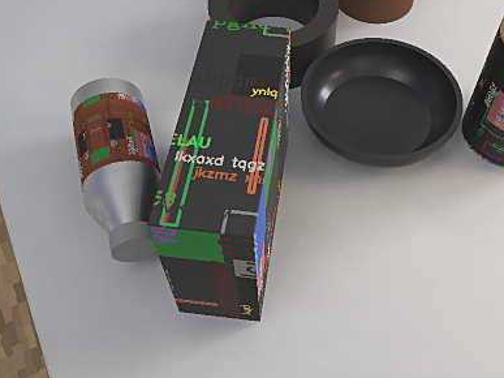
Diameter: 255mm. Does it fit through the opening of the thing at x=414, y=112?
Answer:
No
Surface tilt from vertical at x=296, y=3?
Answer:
0 deg
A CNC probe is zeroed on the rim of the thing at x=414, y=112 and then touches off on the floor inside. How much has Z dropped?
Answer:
25mm
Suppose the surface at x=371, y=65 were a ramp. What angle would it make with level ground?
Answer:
42 deg
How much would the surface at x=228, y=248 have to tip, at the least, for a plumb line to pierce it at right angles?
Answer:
90 deg
